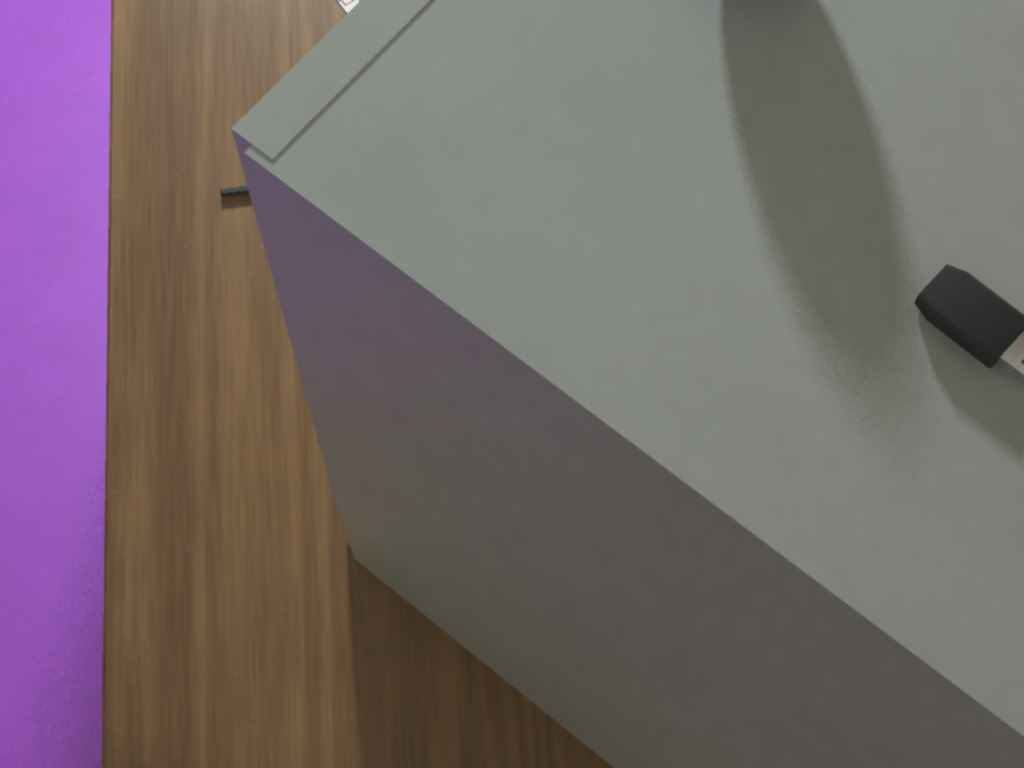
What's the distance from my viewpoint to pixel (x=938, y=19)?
About 59.2 cm
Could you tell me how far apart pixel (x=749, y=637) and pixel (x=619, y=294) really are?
About 12.3 cm
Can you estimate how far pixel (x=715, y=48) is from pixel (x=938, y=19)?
About 7.0 cm
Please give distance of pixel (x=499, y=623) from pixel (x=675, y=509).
About 28.8 cm
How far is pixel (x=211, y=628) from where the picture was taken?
About 92.9 cm
